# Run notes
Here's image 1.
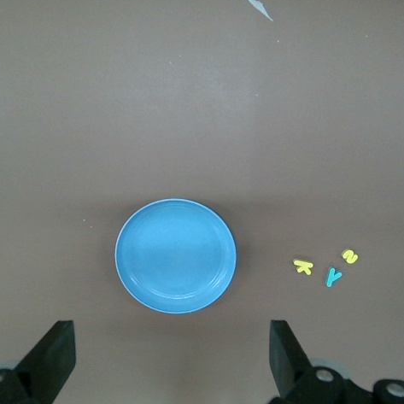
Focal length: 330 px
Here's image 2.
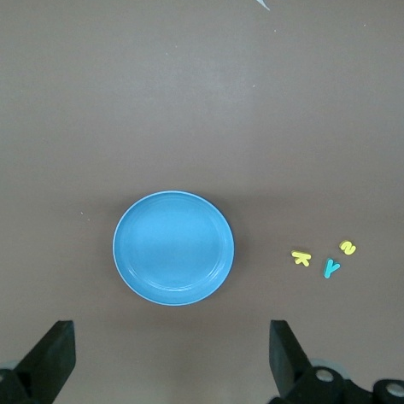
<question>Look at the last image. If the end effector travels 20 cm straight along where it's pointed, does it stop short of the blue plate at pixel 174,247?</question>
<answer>Yes</answer>
